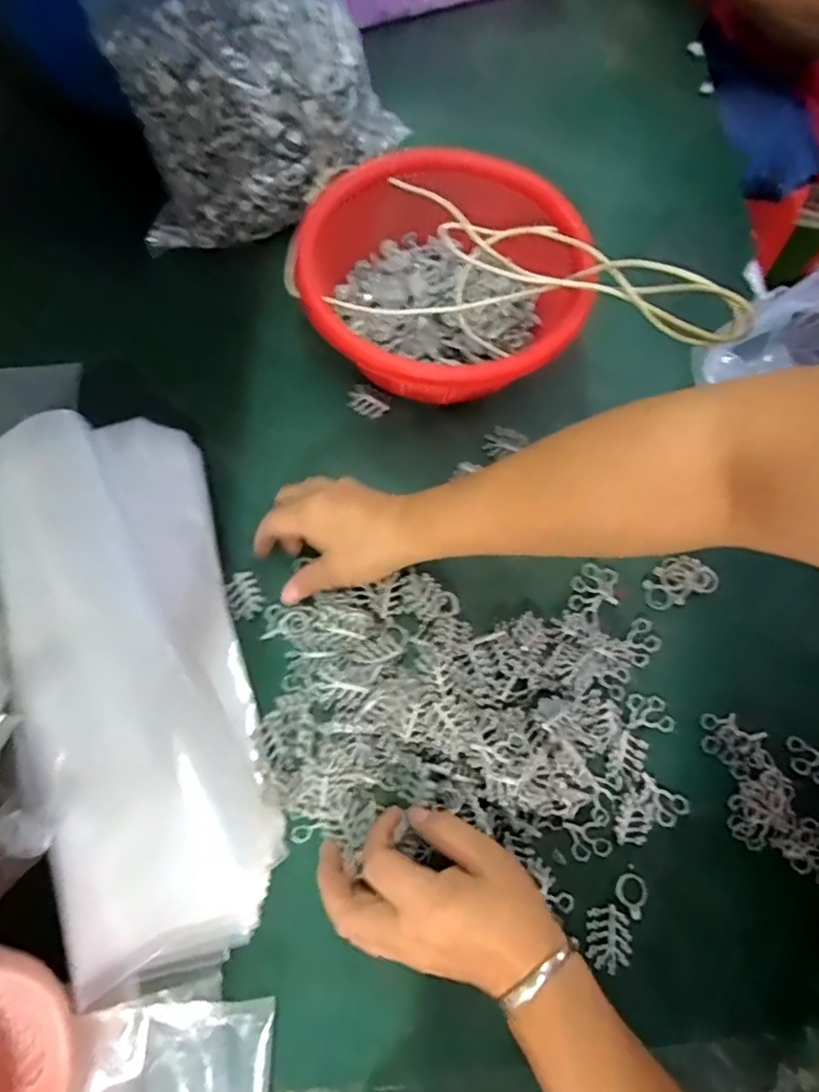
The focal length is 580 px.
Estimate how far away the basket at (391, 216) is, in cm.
47.6
